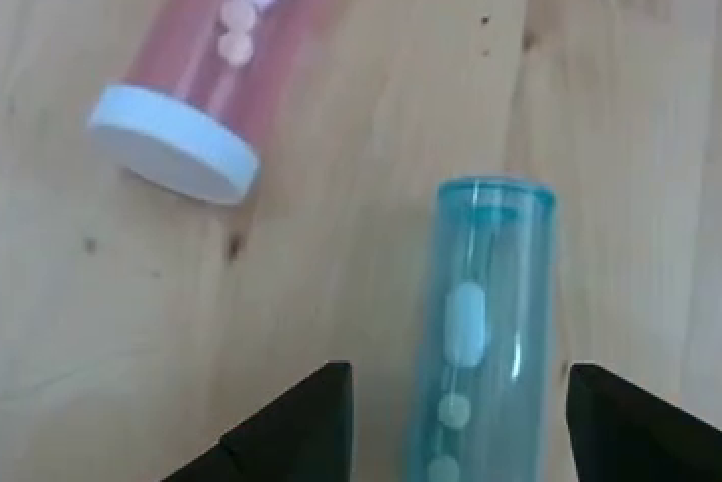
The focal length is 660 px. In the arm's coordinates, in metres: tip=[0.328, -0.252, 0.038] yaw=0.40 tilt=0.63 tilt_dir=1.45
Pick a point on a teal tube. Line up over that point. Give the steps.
Teal tube: at (474, 363)
Going straight down, the gripper lands at: (422, 393)
Gap right in the image: about 0.004 m
Gap up in the image: about 0.005 m
Image right, in the arm's axes = (cos(yaw), sin(yaw)) = (cos(0.40), sin(0.40)) = (0.921, 0.389)
Image up, in the arm's axes = (-sin(yaw), cos(yaw)) = (-0.389, 0.921)
Move = gap right * image right + gap up * image up = 0.004 * (0.921, 0.389) + 0.005 * (-0.389, 0.921) = (0.002, 0.006) m
New position = tip + move = (0.328, -0.252) + (0.002, 0.006) = (0.330, -0.246) m
Distance to move = sqrt(0.002^2 + 0.006^2) = 0.006 m
Lined up before the move (within 0.02 m)? 0.006 < 0.02, so yes
